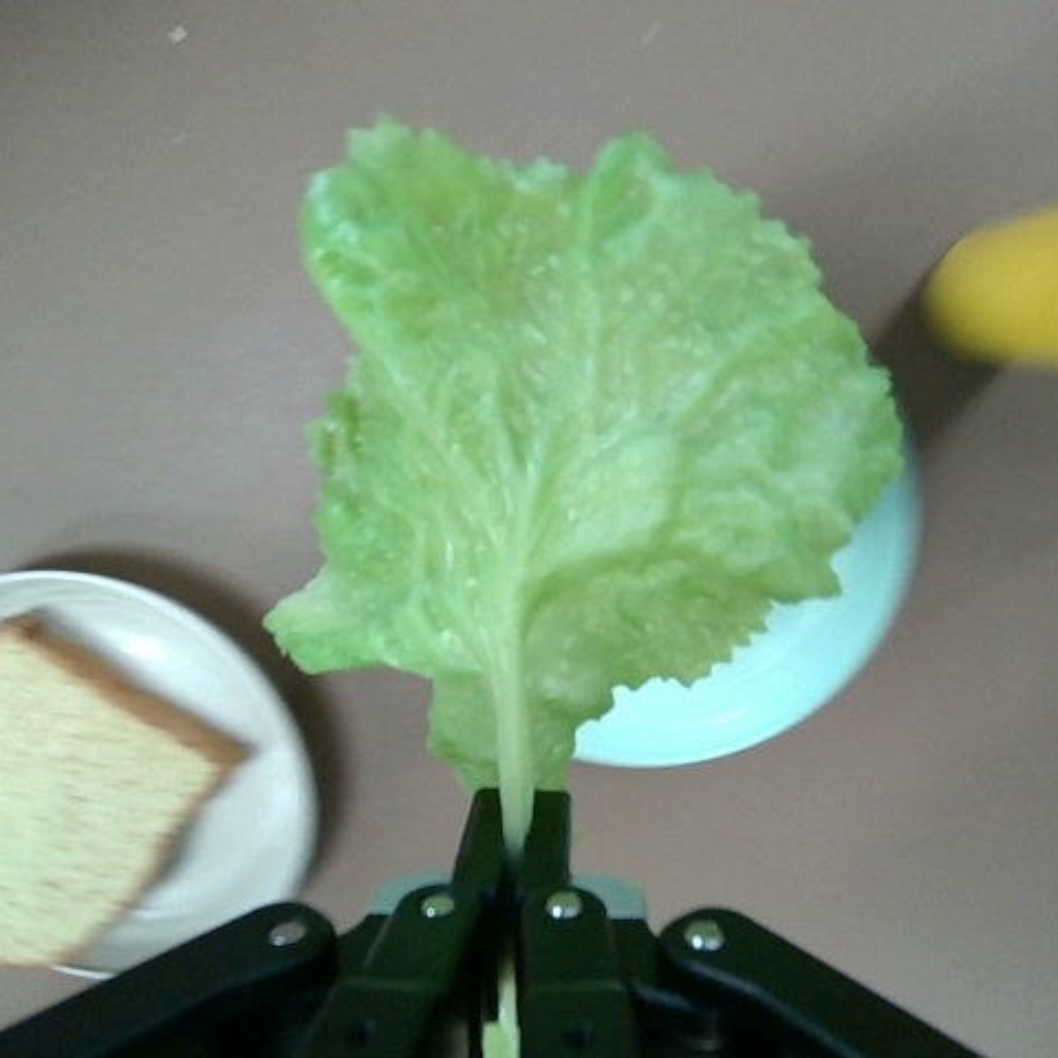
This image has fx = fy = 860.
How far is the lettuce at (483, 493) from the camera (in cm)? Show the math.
Physical size ≈ 12.4 cm
Edge pixels: (339, 668), (733, 191)
Apparent size = √((733 - 339)² + (668 - 191)²) = 619 px
Depth = focal length · physical size / apparent size = 860 · 12.4 / 619 = 17.2 cm
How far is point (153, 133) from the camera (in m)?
0.325
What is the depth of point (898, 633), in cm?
36.1
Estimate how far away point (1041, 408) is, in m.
0.334
